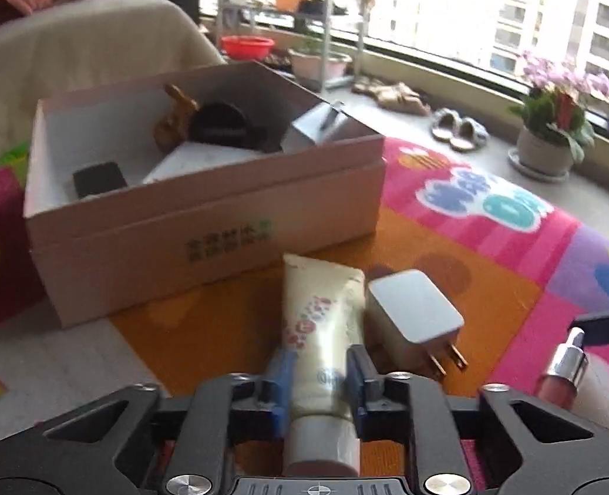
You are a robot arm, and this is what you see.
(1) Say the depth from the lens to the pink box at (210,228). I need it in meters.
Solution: about 0.218 meters
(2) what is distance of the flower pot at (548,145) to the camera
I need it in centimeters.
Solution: about 149.6 centimeters
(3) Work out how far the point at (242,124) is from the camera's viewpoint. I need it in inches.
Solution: about 12.8 inches
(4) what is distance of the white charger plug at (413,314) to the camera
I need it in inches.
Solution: about 7.9 inches
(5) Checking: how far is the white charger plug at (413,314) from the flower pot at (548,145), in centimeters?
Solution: about 163.3 centimeters
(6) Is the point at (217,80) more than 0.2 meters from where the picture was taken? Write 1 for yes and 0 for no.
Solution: 1
